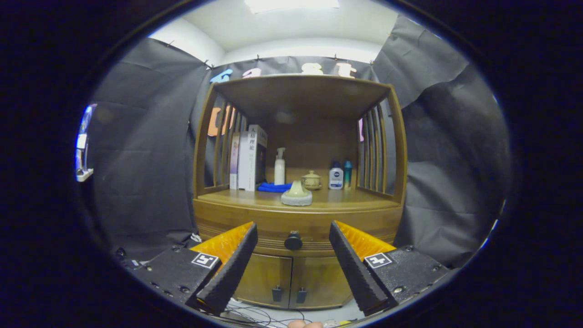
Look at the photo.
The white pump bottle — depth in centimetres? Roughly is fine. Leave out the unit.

62

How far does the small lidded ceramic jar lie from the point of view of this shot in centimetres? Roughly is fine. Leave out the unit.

58

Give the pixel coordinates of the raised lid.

Not in the image.

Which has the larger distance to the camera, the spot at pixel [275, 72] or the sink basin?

Sink basin not found.

